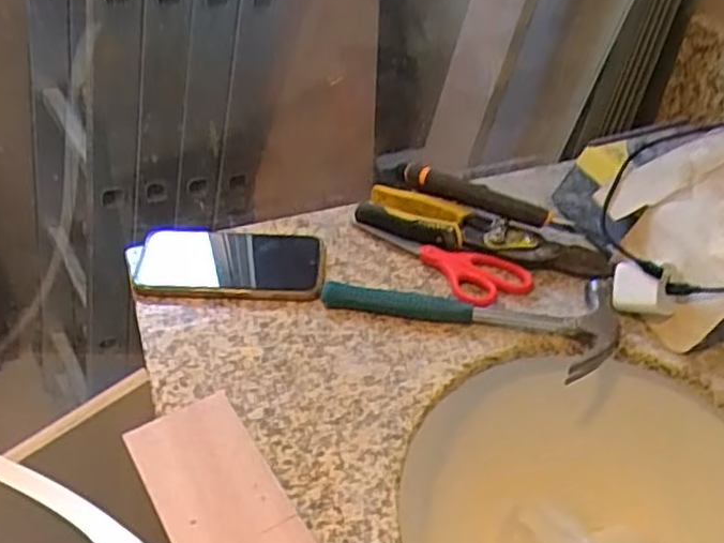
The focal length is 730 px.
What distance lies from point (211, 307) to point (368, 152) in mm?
370

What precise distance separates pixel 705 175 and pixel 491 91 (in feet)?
0.989

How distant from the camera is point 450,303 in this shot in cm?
64.5

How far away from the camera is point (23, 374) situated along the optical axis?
1775 mm

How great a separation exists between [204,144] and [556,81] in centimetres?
45.7

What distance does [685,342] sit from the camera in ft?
2.028

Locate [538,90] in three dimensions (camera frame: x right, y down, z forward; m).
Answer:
(0.209, -0.215, 0.883)

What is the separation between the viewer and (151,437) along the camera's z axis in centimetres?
53.0

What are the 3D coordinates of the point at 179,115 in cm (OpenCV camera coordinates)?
(-16.8, -14.3, 66.4)

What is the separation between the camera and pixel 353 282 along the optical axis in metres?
0.684

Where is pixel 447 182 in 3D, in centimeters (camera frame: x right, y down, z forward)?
(8.6, -9.1, 75.3)

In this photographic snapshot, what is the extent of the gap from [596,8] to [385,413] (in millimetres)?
537

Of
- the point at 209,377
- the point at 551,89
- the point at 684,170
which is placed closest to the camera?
the point at 209,377

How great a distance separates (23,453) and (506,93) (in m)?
0.682

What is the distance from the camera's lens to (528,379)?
0.685m

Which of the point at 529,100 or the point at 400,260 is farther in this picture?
the point at 529,100

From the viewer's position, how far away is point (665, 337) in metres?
0.630

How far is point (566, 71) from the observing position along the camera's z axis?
0.878m

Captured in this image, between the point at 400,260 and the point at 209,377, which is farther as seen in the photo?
the point at 400,260

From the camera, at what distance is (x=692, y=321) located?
61.7 cm

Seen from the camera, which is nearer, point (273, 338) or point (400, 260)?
point (273, 338)

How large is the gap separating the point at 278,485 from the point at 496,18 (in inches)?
23.88

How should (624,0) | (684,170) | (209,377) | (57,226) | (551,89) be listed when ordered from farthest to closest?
(57,226) > (551,89) > (624,0) > (684,170) > (209,377)
